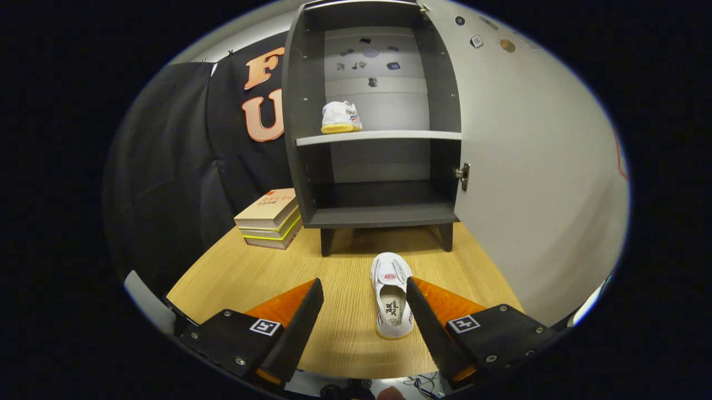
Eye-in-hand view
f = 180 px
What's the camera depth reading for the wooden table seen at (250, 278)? 0.349 metres
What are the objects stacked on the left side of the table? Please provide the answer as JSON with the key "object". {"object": "books"}
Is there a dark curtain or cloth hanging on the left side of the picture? Yes, a dark cloth hangs on the left side of the picture.
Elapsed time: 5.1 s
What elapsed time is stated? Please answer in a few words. 5.1 s
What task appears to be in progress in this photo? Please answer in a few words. Placing shoes in a cabinet
